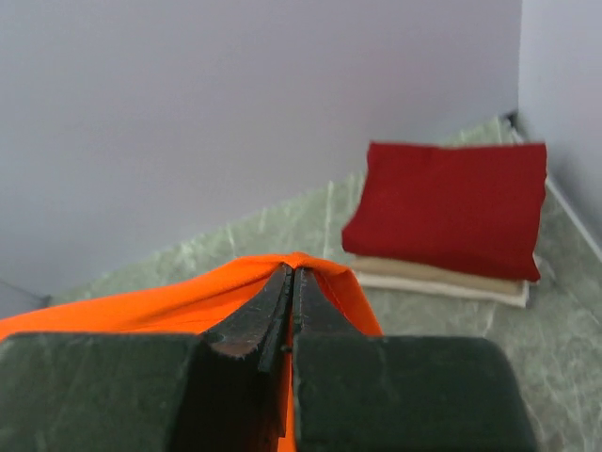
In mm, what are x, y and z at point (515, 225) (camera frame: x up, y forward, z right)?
(-2, 463, 262)

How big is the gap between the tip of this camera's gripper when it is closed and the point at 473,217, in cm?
41.2

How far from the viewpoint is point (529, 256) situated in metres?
0.442

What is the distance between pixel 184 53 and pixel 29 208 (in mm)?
468

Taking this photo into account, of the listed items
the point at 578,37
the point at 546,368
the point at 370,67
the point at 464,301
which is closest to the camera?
the point at 578,37

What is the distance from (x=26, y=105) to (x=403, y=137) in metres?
0.611

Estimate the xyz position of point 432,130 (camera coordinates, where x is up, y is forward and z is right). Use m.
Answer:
(0.171, 0.676, 0.227)

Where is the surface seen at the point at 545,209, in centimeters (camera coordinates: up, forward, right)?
(2.1, 54.7, 35.3)

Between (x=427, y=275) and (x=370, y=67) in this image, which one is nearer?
(x=427, y=275)

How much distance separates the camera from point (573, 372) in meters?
0.436

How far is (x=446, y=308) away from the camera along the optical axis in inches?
20.92

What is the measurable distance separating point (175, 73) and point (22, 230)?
0.511 m

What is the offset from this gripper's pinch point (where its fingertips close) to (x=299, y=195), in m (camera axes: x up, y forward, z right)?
(0.077, 0.613, -0.013)

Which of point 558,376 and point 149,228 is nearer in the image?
point 558,376

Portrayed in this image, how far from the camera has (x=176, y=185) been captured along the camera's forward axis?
70.8 cm

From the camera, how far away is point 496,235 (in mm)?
467

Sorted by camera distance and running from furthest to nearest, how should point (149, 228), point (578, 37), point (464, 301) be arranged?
point (149, 228) → point (464, 301) → point (578, 37)

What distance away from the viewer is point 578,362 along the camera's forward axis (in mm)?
438

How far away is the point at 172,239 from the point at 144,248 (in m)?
0.073

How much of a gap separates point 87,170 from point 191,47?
0.314m

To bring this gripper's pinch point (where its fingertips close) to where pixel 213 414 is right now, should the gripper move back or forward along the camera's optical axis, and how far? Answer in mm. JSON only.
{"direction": "back", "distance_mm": 108}

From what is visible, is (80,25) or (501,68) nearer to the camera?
(80,25)

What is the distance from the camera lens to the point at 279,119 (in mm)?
618

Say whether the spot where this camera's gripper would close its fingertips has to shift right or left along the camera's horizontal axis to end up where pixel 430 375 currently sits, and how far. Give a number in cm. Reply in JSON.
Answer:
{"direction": "right", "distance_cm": 1.6}

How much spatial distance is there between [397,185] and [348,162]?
0.167 metres

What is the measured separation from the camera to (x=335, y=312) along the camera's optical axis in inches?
3.62

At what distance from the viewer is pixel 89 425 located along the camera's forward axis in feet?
0.096
